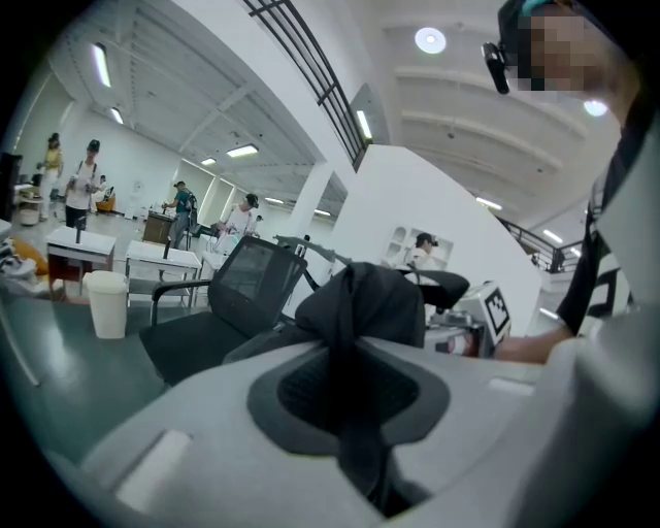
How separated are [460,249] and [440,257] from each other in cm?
38.8

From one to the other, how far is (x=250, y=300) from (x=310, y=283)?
2.951ft

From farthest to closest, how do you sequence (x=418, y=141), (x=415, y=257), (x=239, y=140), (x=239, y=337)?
(x=418, y=141)
(x=239, y=140)
(x=415, y=257)
(x=239, y=337)

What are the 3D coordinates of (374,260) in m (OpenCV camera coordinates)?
(0.646, -0.026, 2.562)

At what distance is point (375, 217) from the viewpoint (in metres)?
2.708

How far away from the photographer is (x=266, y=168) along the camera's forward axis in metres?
3.582

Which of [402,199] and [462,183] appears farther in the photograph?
[462,183]

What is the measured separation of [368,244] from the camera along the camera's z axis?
105.02 inches

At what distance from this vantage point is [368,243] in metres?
2.670

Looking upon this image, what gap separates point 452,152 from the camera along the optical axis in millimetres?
3811

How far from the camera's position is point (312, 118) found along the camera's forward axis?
5.296ft

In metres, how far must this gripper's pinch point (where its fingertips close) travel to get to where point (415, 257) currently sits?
1.772

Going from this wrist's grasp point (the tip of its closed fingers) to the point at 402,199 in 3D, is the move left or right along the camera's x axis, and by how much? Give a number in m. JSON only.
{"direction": "right", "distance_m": 1.183}

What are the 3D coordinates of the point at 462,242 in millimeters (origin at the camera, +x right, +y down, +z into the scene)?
(2016, -305, 2084)

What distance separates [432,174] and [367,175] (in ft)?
4.189

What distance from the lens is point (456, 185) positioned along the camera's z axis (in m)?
2.250

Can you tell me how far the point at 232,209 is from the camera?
1.998 metres

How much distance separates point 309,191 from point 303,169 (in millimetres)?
1189

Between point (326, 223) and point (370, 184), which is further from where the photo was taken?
point (326, 223)

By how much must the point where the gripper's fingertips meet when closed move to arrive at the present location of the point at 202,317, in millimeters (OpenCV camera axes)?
(-795, 272, 613)

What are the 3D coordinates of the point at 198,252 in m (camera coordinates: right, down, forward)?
(-3.308, -0.236, 3.024)

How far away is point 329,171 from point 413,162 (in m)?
1.733

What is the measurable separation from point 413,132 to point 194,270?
6434mm

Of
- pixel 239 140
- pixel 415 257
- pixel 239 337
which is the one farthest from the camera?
pixel 239 140

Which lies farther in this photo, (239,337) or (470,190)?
(470,190)

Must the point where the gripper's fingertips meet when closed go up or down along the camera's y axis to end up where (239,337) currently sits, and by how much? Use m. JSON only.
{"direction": "down", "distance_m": 0.360}

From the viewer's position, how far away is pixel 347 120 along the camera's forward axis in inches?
92.85
